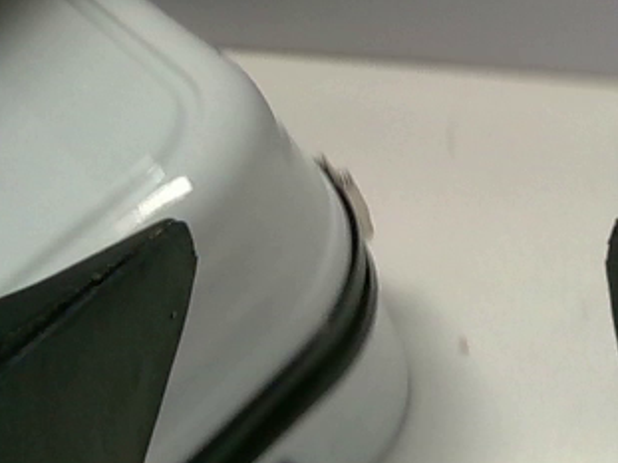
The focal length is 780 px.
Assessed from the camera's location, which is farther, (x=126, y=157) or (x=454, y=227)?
(x=454, y=227)

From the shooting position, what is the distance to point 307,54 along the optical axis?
64.0cm

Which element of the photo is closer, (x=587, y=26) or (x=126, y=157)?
(x=126, y=157)

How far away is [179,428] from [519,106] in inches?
14.76

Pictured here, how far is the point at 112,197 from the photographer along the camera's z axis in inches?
10.48

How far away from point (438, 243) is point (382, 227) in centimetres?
4.3

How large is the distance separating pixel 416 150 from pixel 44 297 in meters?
0.472

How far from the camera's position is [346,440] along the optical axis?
1.226ft

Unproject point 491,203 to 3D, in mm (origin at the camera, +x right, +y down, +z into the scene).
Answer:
(123, -18, 512)

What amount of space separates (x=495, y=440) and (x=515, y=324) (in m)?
0.071

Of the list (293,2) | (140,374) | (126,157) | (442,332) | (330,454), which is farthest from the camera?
(293,2)

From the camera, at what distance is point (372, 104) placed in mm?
607

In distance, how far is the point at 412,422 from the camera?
1.444ft

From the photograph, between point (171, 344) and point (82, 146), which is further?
point (82, 146)

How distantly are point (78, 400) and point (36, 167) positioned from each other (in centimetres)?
19.7

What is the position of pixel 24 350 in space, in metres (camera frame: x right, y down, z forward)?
(-0.032, 0.013, 0.095)

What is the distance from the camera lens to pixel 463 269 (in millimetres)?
488

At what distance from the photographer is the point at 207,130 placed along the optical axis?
26.7 centimetres

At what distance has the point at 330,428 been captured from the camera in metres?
0.353

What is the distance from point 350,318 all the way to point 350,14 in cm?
33.7

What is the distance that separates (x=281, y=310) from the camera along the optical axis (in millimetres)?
281

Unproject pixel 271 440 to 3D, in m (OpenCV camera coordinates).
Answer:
(-0.013, 0.078, 0.305)

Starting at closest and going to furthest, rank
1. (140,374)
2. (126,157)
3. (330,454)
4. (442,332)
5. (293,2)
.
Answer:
(140,374) → (126,157) → (330,454) → (442,332) → (293,2)
